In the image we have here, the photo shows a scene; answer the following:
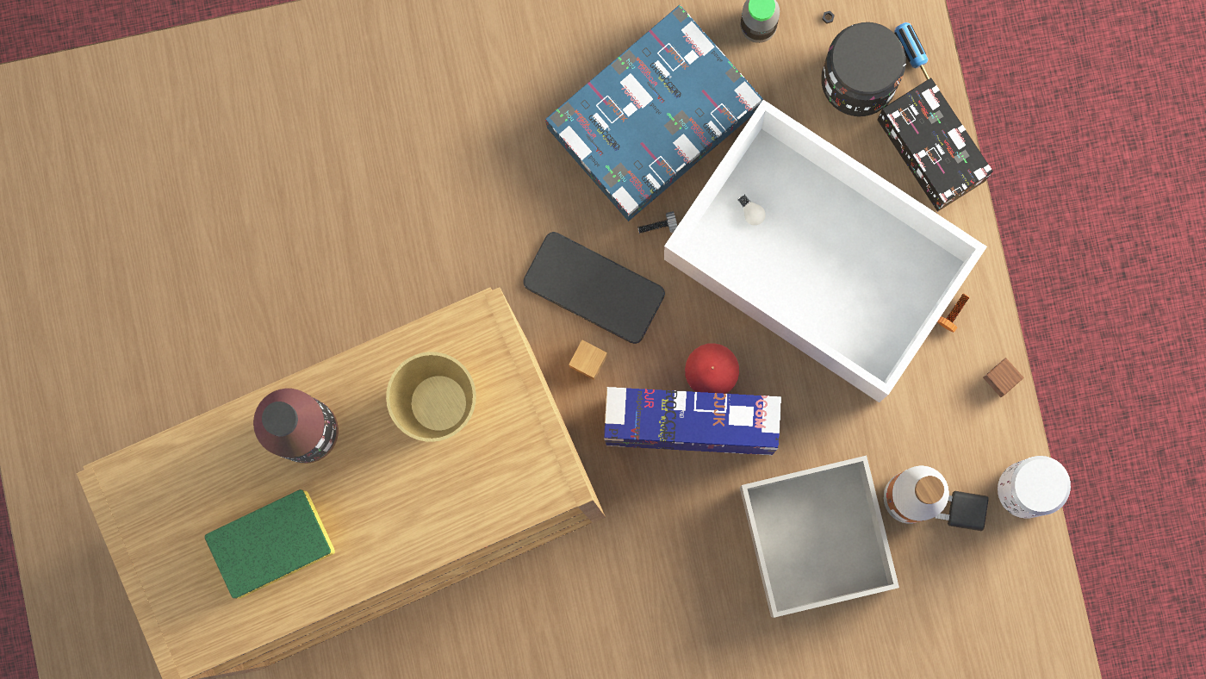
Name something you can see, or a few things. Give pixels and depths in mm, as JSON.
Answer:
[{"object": "bulb", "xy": [752, 211], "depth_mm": 3006}, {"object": "bottle", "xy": [760, 20], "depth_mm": 2962}]

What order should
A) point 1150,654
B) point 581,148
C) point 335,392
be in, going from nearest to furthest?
1. point 335,392
2. point 581,148
3. point 1150,654

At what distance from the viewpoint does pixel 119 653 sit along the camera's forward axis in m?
3.00

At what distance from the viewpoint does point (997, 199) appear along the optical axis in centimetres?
384.4

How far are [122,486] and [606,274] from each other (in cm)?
76.5

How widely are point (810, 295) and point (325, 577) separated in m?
0.82

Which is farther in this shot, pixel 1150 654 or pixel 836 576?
pixel 1150 654

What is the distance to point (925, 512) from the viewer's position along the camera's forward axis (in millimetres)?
2835

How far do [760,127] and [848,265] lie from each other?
19.2 cm

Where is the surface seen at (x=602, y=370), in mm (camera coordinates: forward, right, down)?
(3019, -1, 36)

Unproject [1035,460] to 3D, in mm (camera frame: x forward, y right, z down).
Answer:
(2876, 480, 134)

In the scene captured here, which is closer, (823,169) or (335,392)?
(335,392)

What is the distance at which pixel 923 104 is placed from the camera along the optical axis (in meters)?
2.97

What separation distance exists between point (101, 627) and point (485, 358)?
791mm

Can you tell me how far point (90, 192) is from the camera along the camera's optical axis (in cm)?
305.2

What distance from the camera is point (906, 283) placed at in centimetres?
301.8

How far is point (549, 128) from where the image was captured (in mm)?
3030

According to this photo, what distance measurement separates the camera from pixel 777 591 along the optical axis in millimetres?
2987
